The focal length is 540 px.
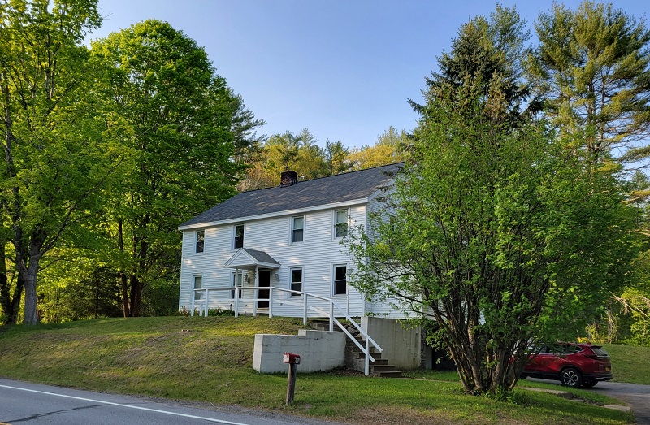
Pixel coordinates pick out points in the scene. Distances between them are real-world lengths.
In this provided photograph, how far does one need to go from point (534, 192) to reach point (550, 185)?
0.35 m

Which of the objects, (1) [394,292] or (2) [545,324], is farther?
(1) [394,292]

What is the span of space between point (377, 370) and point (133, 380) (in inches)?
280

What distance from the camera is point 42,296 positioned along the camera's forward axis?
3747cm

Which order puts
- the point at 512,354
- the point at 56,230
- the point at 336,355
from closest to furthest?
the point at 512,354 < the point at 336,355 < the point at 56,230

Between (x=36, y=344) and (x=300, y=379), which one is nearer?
(x=300, y=379)

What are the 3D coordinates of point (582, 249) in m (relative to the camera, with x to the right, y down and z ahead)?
(5.44, 0.77, 11.36)

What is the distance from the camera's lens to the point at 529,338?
39.1 feet

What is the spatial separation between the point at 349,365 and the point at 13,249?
20.8 m

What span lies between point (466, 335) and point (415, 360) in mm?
8436

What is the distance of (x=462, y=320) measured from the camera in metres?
12.3

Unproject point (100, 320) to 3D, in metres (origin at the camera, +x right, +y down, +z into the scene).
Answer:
(-10.12, 4.87, 24.25)

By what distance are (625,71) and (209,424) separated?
31.5 meters

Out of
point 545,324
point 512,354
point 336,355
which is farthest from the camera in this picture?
point 336,355

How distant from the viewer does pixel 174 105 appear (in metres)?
32.9

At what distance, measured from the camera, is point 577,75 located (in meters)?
31.1

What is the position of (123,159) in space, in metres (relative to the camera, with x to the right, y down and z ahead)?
(-9.04, -2.38, 24.22)

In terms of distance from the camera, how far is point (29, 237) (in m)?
24.2

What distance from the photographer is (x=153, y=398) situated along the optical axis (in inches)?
474

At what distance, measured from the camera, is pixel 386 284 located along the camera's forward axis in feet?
42.1

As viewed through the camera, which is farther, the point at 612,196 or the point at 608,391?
the point at 608,391

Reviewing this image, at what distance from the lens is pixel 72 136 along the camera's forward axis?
22.6 metres

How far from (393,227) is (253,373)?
17.1 feet
